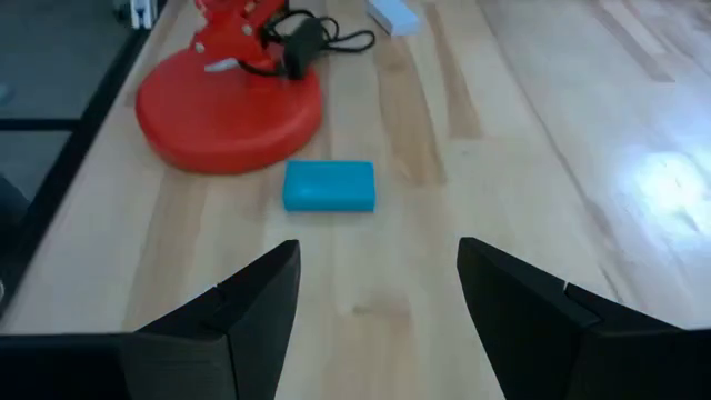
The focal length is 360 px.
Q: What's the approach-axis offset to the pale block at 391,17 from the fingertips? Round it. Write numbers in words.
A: thirteen inches
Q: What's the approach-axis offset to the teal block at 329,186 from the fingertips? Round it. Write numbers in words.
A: five inches
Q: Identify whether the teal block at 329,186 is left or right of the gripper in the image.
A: left
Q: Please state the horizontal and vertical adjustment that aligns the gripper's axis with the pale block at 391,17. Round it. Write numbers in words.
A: one inch right, then four inches up
